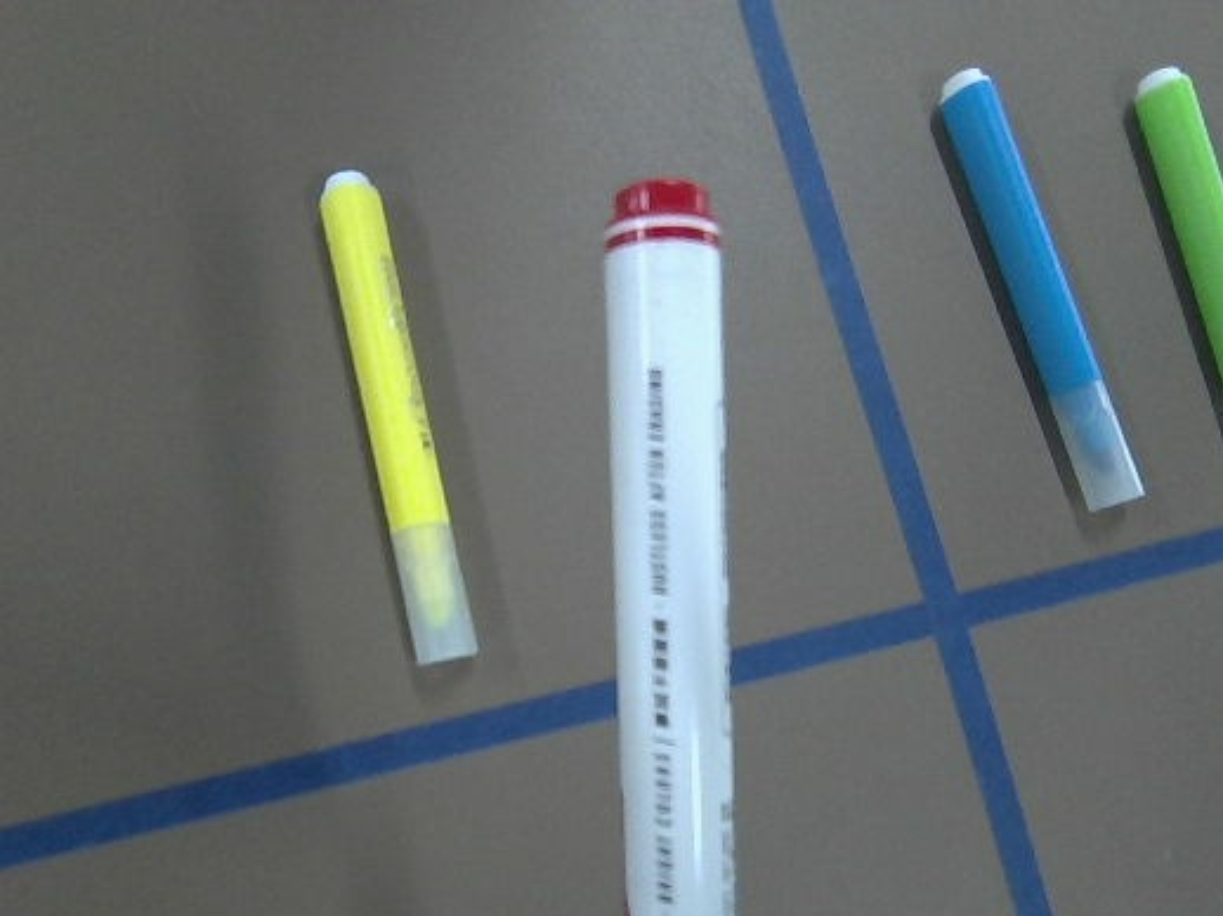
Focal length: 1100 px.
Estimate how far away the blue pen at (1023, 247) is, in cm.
31.2
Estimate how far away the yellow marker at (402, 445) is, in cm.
28.4
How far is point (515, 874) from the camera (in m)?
0.280
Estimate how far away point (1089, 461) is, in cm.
30.5
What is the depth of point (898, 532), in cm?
30.5
